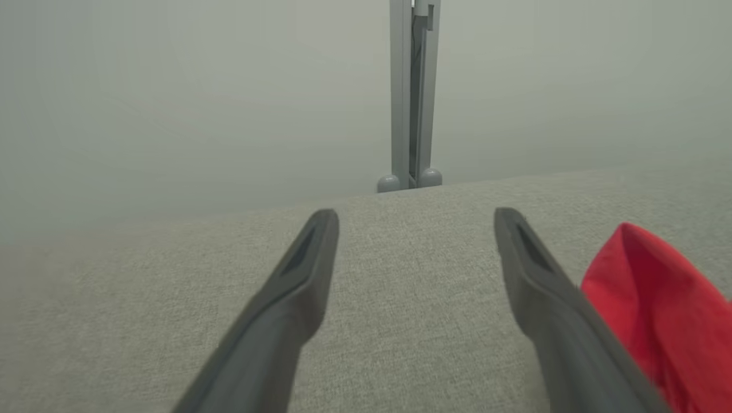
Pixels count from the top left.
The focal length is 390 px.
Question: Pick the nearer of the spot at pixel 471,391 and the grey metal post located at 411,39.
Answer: The spot at pixel 471,391.

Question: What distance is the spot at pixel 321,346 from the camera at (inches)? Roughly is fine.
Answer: 8 inches.

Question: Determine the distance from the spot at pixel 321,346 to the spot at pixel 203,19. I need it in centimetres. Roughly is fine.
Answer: 48 centimetres.

